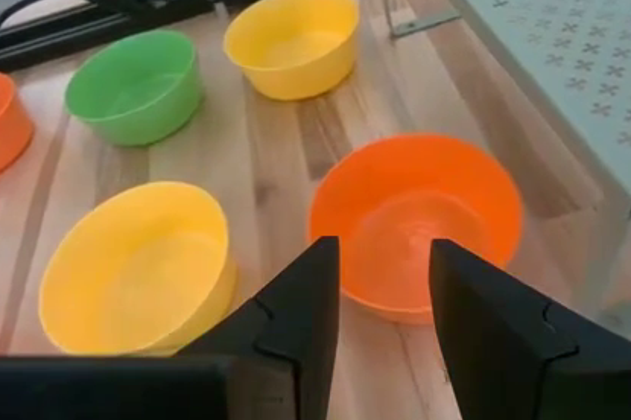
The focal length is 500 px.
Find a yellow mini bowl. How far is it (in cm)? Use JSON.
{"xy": [291, 37], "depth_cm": 47.6}
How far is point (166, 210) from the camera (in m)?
0.339
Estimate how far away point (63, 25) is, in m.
0.582
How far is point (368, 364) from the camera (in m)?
0.274
